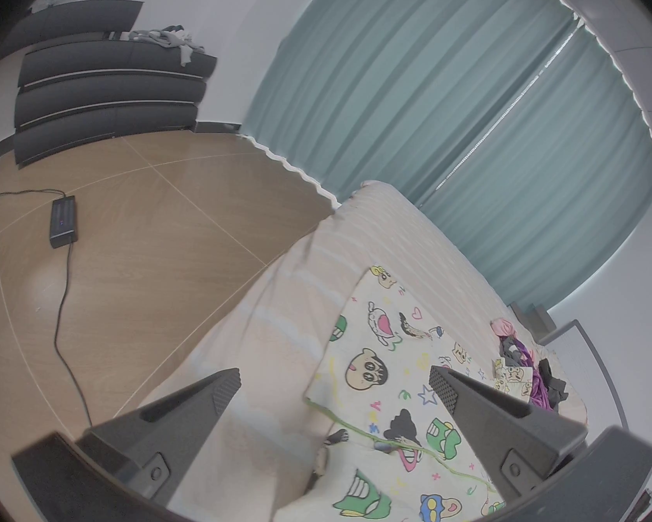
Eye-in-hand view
deeper of the surface at (397, 395) and the surface at (428, 118) = surface at (428, 118)
the surface at (458, 294) distance from viewpoint (mm) = 514
the surface at (443, 163) z distance from camera (mm) = 1210
Euclidean distance the surface at (397, 395) to the surface at (284, 281) (mm) = 173
real distance the surface at (443, 163) to the surface at (458, 294) (mm) = 1133
the surface at (284, 281) range from camera (mm) = 232
sensor-to-surface at (488, 245) distance (mm) = 1327
the surface at (288, 177) camera range (mm) = 1503
